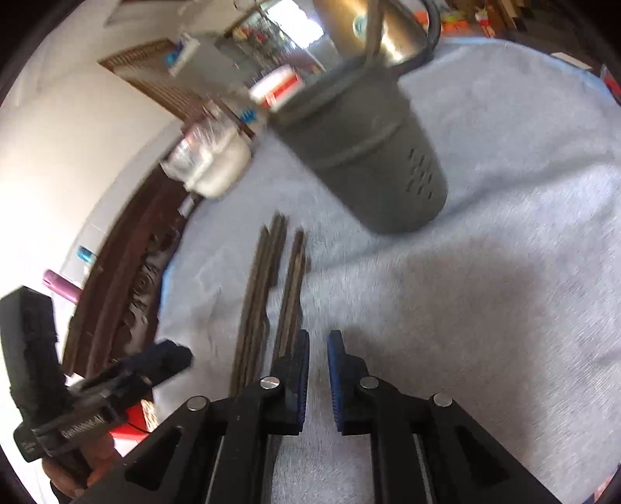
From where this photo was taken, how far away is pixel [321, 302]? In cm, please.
16

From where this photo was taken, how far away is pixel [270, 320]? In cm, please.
18

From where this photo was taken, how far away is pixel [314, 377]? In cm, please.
13

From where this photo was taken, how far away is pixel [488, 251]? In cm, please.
10

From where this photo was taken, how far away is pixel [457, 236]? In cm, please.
11

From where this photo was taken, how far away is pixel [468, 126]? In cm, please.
14

